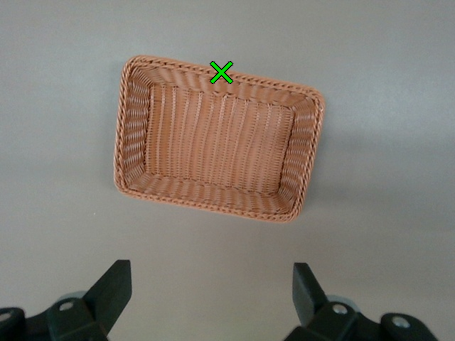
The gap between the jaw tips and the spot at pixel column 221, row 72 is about 36.9 cm.
